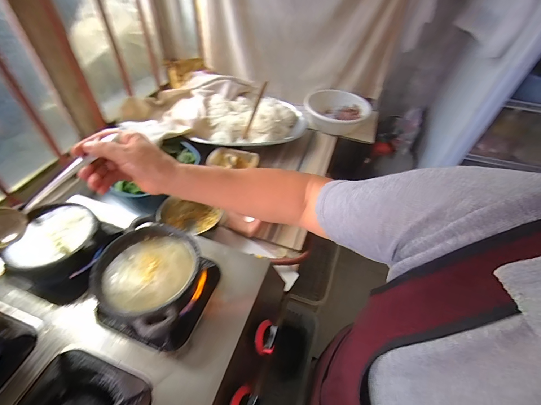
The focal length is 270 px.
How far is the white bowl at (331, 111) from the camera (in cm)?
108.4
